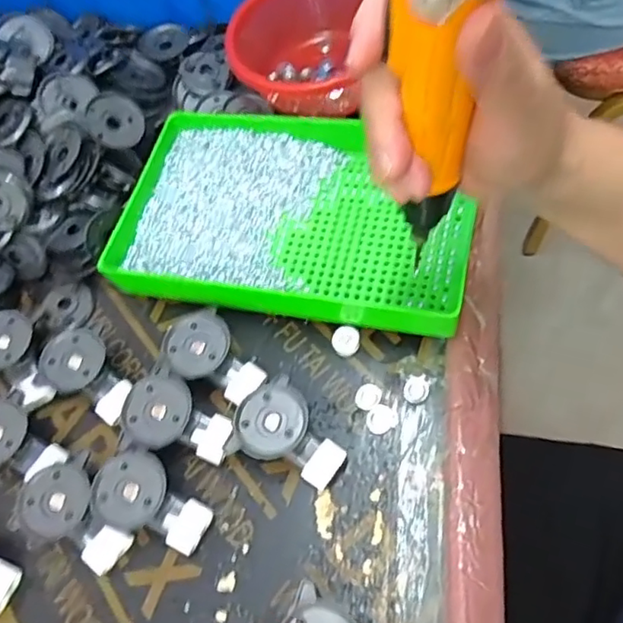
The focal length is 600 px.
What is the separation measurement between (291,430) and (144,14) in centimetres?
44.0

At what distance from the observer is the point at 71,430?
1.331ft

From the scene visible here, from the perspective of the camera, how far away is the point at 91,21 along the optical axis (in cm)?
55.4

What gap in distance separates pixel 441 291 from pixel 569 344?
0.867 metres

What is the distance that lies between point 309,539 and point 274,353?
0.124m

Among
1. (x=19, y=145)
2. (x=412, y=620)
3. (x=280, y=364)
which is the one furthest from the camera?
(x=19, y=145)

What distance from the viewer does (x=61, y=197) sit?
17.83 inches

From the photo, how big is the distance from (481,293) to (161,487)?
0.234 m

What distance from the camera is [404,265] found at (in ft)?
1.307

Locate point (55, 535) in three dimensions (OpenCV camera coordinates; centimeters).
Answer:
(-14.8, 12.9, 34.9)

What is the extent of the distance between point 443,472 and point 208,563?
5.73 inches

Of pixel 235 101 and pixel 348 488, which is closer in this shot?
pixel 348 488

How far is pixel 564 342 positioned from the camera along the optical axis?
3.758 ft

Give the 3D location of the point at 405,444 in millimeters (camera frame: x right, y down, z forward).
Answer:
(57, 80, 358)

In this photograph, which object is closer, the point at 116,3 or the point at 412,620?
the point at 412,620

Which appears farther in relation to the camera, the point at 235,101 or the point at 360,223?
the point at 235,101

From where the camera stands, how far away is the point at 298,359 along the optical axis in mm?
400

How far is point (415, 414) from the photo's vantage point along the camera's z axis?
14.38 inches

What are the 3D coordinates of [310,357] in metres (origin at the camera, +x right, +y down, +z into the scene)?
(0.000, 0.031, 0.398)

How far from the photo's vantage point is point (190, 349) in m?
0.386

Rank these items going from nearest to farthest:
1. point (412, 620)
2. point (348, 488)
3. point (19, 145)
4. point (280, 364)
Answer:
1. point (412, 620)
2. point (348, 488)
3. point (280, 364)
4. point (19, 145)

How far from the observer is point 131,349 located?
424 millimetres

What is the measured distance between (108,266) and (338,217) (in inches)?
6.40
